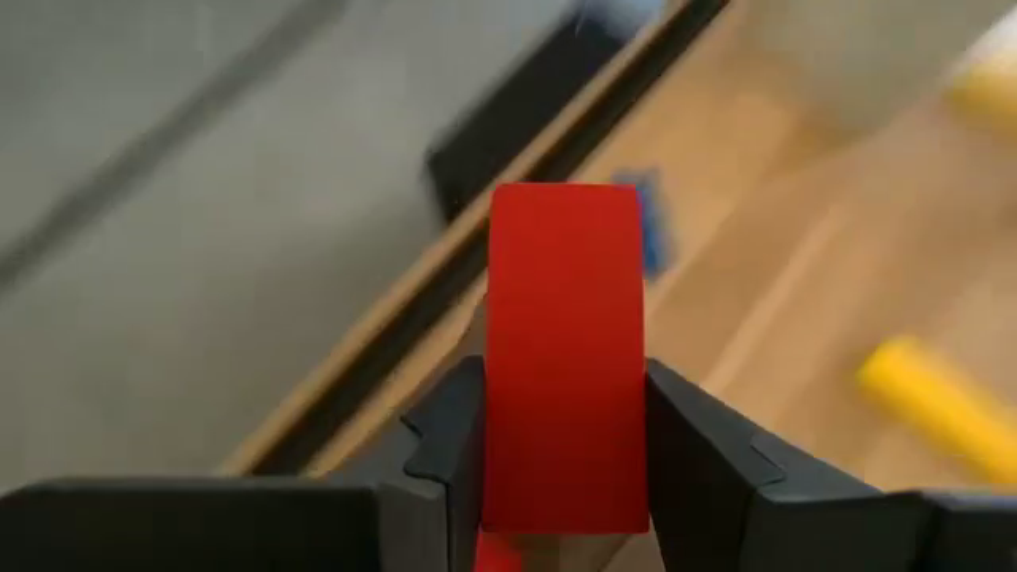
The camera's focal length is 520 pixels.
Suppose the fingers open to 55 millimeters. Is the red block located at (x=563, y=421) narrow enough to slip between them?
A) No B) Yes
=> B)
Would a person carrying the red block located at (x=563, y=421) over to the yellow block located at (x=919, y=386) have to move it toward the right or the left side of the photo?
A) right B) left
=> A)
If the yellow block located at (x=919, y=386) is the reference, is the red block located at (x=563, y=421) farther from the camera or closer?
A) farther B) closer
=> B)
